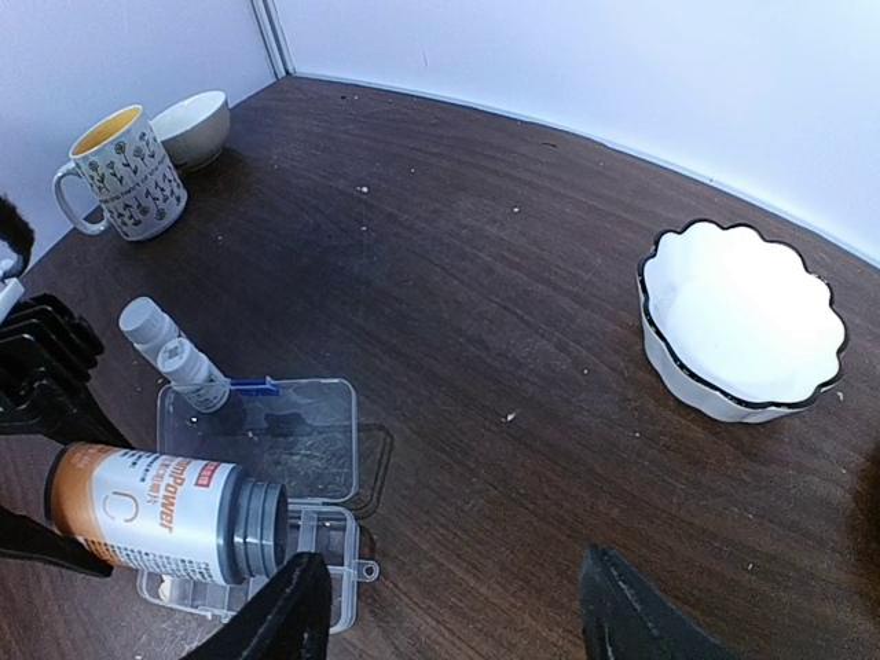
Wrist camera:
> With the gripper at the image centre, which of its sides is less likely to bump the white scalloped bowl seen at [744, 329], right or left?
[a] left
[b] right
[a] left
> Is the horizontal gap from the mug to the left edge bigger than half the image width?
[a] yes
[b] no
[b] no
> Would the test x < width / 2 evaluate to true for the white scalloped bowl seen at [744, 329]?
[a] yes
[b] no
[b] no
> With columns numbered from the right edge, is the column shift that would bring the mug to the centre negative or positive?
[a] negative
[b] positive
[a] negative
